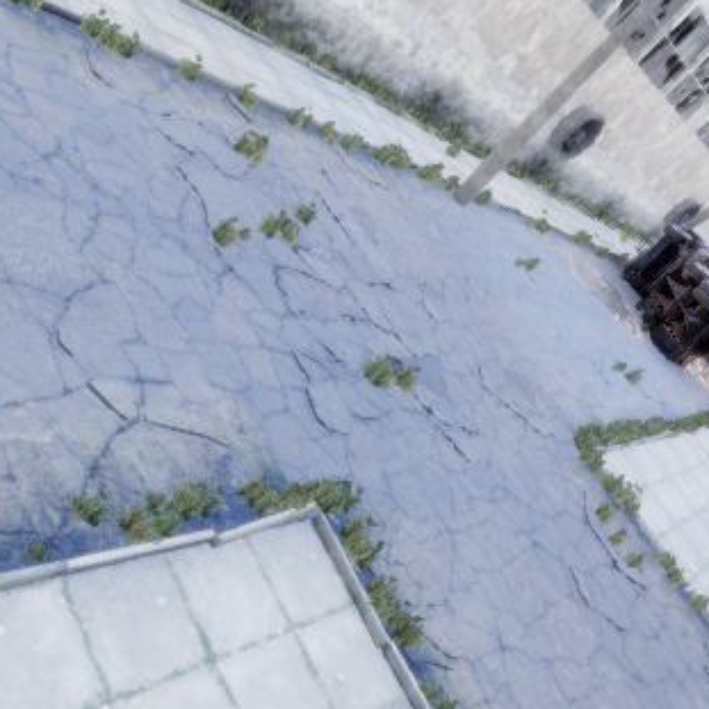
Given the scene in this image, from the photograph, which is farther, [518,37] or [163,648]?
[518,37]

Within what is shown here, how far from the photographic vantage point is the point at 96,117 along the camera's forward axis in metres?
10.3

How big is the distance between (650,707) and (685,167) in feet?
119

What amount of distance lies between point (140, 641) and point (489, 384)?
9569 millimetres

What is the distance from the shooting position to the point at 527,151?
30.6 meters

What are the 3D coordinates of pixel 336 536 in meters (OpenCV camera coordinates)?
(-0.21, 1.95, 7.54)

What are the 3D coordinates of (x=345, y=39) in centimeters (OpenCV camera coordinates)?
(-35, -826, 2060)

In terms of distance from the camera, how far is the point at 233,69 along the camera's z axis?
1558 cm

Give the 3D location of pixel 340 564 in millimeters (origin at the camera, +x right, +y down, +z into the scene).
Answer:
(-160, 2202, 7397)

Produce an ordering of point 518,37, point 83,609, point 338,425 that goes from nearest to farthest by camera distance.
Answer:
1. point 83,609
2. point 338,425
3. point 518,37

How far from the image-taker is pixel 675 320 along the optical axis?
28.7 metres

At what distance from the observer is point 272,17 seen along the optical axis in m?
18.7

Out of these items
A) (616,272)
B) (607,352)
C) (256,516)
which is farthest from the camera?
(616,272)

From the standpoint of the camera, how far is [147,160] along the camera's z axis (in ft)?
34.3

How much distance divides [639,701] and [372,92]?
17635 millimetres

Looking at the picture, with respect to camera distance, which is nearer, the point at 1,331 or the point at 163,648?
the point at 163,648

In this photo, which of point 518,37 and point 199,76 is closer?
point 199,76

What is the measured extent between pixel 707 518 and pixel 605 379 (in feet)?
13.8

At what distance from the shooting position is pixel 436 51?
2296 centimetres

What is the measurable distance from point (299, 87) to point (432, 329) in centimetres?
770

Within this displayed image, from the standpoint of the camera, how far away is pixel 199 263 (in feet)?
31.5

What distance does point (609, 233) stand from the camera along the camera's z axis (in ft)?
127

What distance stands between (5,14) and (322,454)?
7654 mm
